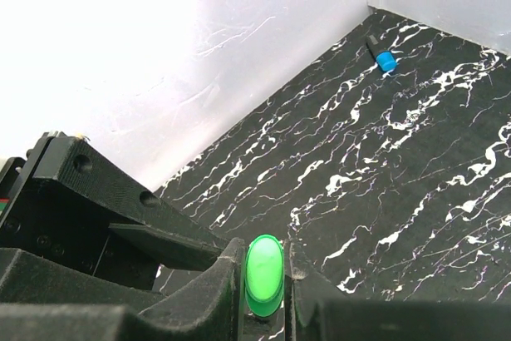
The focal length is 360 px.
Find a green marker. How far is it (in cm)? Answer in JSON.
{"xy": [265, 253], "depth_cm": 13.5}
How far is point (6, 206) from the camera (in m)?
0.132
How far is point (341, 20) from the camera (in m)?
0.749
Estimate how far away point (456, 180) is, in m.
0.493
